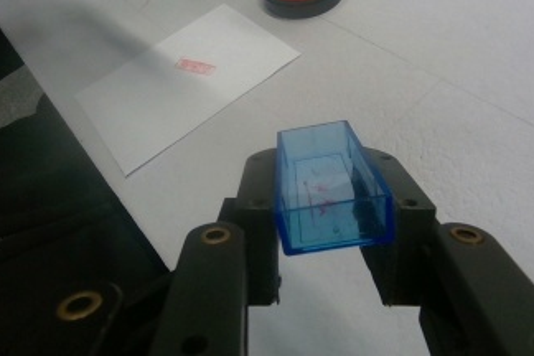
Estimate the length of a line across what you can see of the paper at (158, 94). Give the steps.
Physical span: about 14.7 cm
Edge pixels: (100, 136), (258, 26)
Span in pixels = sqrt((258 - 100)^2 + (136 - 26)^2) = 193 px
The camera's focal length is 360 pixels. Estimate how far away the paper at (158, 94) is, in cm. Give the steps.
Distance from the camera = focal length * physical span / span in pixels = 360 * 14.7 / 193 = 27.4 cm
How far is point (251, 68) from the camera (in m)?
0.266
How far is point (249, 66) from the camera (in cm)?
26.7
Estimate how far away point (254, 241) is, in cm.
7.7
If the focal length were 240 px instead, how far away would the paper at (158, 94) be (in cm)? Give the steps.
Distance from the camera = focal length * physical span / span in pixels = 240 * 14.7 / 193 = 18.3 cm
